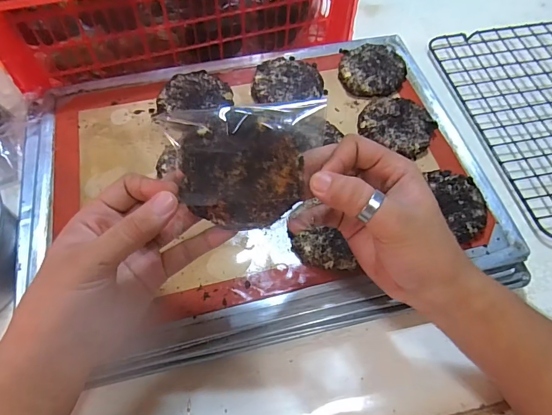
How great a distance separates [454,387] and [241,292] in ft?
0.663

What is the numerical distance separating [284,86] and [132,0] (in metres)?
0.192

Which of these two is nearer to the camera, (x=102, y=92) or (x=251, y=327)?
(x=251, y=327)

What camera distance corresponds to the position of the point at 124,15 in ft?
1.446

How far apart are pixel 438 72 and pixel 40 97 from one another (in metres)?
0.517

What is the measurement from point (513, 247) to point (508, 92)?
0.860 feet

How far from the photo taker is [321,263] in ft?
1.133

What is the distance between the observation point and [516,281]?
1.205 ft

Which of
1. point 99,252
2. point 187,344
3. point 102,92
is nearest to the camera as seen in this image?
point 99,252

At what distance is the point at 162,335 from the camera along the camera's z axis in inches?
12.60

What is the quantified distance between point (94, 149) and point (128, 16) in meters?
0.158

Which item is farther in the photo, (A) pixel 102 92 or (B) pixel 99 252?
(A) pixel 102 92

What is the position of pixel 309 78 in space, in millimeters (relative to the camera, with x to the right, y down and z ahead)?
(39, -154, 465)

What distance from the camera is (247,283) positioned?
1.131 ft

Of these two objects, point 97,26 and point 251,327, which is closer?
point 251,327

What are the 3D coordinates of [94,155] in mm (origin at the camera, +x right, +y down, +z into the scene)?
(-196, -57, 421)

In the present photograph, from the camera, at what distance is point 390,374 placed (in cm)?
34.1

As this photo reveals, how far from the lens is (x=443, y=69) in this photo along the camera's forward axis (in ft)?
1.780

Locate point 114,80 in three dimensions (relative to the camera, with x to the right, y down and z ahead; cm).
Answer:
(-20.1, -15.7, 48.3)

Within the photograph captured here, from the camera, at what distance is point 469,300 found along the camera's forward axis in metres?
0.253

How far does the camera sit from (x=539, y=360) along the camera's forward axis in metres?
0.261

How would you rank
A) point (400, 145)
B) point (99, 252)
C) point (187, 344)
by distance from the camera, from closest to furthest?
1. point (99, 252)
2. point (187, 344)
3. point (400, 145)

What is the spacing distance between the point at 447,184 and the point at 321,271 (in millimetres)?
157
